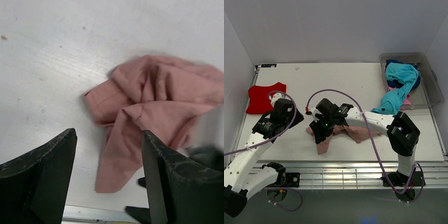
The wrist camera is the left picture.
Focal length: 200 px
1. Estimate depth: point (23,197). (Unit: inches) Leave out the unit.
2.6
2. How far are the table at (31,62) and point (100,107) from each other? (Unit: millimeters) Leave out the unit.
115
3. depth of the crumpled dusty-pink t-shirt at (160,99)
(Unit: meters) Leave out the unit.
0.311
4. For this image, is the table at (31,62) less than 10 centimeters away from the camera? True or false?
false
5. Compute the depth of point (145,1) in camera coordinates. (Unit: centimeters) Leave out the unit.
31.7
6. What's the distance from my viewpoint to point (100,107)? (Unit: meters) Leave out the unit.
0.311
